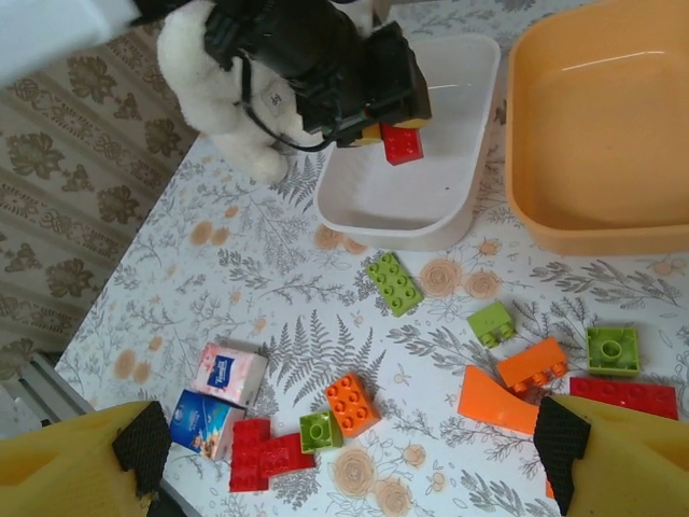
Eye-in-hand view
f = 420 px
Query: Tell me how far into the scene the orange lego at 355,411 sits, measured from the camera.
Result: 14.6 inches
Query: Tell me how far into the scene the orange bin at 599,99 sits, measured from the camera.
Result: 16.2 inches
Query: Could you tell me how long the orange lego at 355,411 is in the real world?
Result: 2.0 inches
